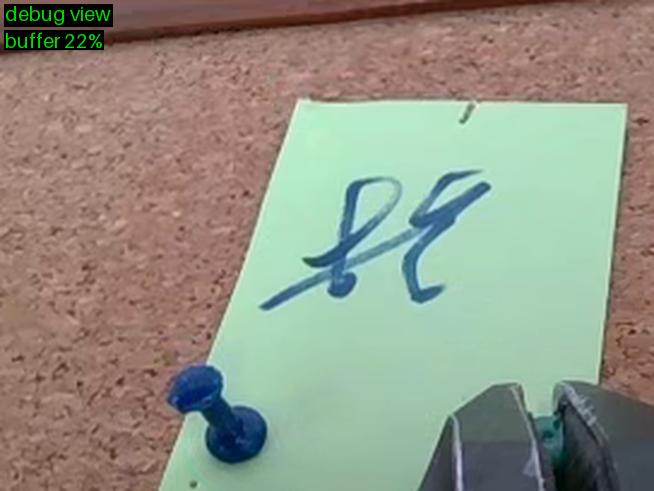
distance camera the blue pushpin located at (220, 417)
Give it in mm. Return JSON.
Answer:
{"estimate_mm": 113}
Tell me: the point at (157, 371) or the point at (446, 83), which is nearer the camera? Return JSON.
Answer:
{"estimate": "point at (157, 371)"}
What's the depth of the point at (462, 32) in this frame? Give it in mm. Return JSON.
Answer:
{"estimate_mm": 169}
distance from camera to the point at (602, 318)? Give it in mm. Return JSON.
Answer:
{"estimate_mm": 119}
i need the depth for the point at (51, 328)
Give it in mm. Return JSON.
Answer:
{"estimate_mm": 140}
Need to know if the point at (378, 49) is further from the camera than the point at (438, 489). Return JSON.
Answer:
{"estimate": true}
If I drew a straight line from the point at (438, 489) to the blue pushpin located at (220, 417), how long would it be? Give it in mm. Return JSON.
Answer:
{"estimate_mm": 41}
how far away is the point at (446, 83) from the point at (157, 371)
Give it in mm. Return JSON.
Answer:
{"estimate_mm": 68}
